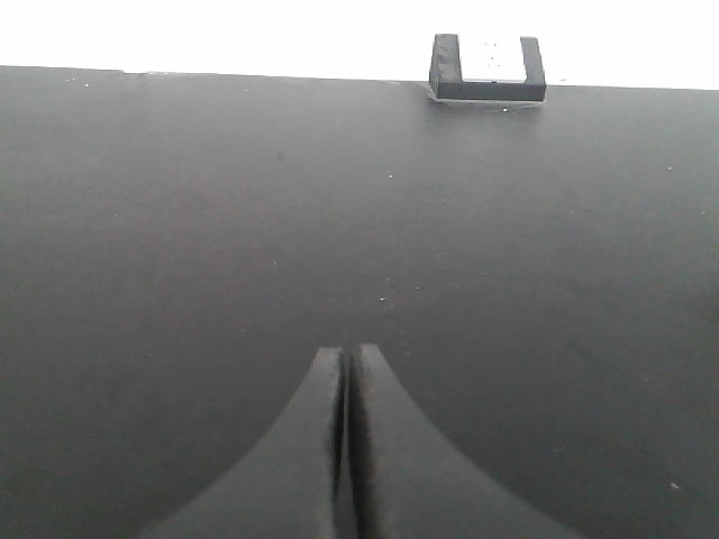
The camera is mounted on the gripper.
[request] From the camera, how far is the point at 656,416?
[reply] 29.4 cm.
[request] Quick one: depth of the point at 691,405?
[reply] 30.1 cm.
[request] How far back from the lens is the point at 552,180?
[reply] 54.5 cm.
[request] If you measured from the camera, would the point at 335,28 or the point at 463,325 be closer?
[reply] The point at 463,325.
